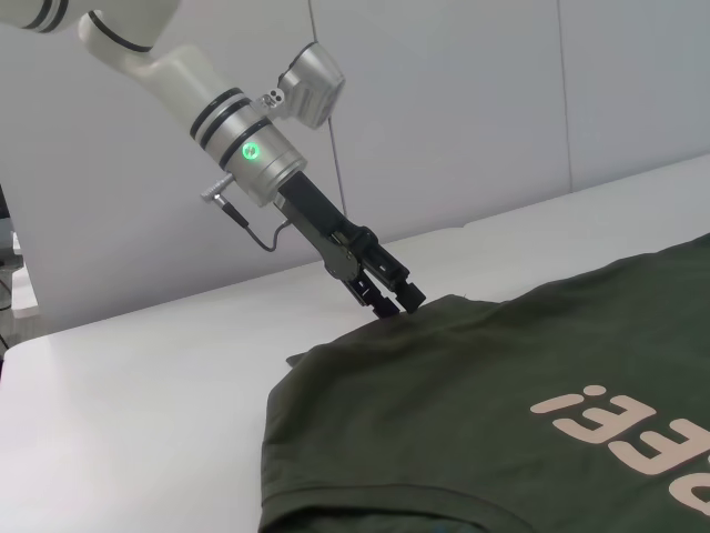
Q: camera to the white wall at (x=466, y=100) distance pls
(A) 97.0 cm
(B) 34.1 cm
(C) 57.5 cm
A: A
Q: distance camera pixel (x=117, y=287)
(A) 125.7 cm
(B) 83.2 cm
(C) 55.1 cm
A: B
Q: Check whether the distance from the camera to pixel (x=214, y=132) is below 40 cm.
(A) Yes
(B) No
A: B
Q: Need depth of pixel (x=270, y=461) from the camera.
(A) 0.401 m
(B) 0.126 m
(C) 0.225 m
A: A
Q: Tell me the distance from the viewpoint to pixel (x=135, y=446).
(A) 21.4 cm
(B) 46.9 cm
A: B
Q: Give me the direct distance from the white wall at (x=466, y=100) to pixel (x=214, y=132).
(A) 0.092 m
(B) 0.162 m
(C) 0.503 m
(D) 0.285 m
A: C
